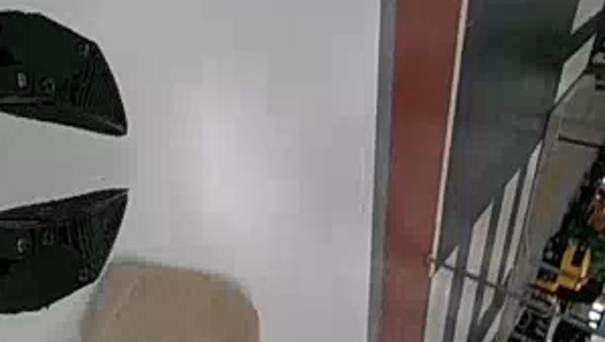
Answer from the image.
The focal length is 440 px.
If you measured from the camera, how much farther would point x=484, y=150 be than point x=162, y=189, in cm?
375.4 centimeters
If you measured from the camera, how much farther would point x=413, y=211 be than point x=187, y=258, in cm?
271.6 centimeters
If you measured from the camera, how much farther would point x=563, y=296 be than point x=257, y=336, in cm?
803.6 centimeters
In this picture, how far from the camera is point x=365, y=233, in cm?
69.4 centimeters
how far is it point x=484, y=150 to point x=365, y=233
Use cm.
377.7 centimeters
